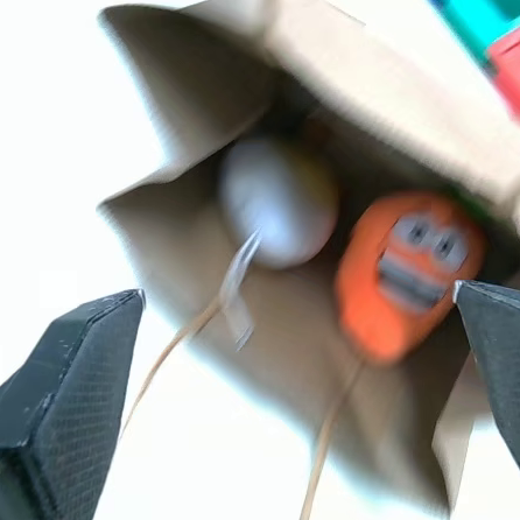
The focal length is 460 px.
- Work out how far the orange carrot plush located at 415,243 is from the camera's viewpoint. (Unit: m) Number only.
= 0.193
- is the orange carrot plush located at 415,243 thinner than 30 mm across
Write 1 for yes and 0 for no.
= 0
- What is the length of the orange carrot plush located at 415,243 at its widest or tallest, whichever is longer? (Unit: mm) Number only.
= 73
